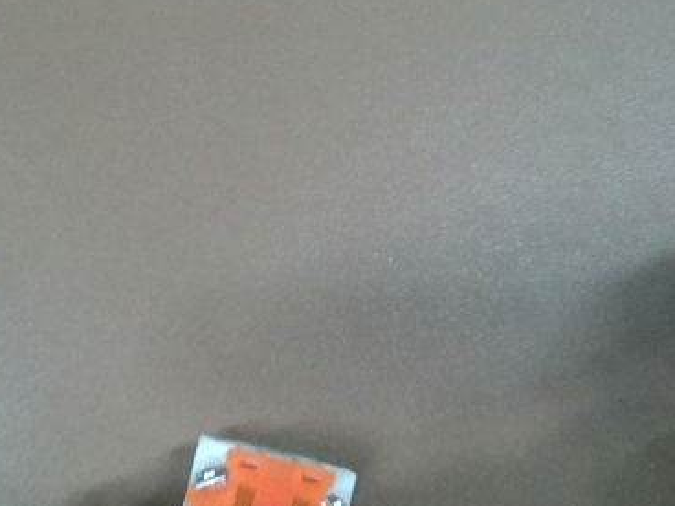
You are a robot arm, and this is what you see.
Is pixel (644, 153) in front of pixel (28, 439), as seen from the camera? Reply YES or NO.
NO
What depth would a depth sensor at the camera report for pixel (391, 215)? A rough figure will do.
19 cm
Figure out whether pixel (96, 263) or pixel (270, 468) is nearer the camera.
Pixel (270, 468)
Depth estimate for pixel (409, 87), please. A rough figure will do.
20 cm
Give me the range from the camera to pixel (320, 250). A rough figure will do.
19 cm
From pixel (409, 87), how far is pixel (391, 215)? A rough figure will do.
4 cm
